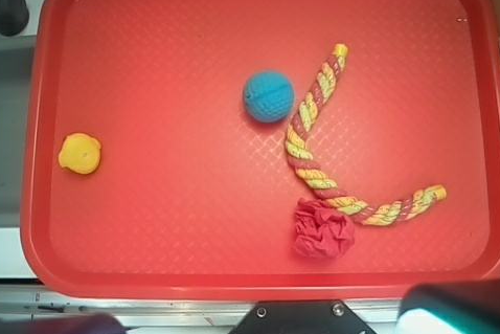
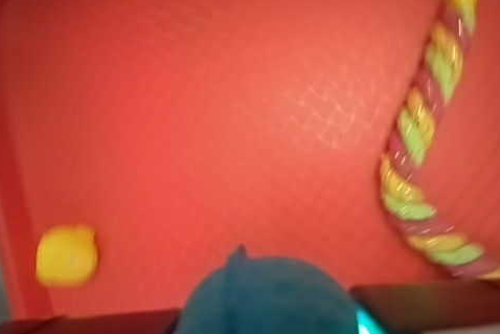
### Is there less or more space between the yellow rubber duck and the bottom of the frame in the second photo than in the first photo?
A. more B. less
B

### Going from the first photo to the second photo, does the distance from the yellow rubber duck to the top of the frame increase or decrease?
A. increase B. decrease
A

